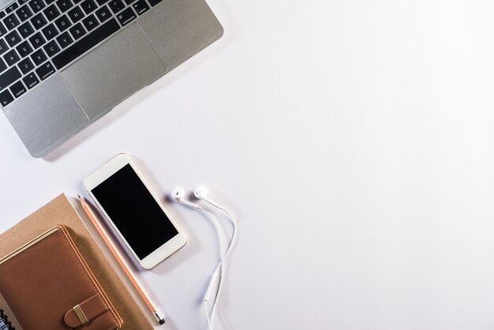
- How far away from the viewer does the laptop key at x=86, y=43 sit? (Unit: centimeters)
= 77.1
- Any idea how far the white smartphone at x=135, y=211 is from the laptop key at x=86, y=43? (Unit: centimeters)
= 21.4
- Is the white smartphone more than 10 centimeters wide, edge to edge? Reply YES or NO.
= NO
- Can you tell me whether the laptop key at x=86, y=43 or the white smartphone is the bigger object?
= white smartphone
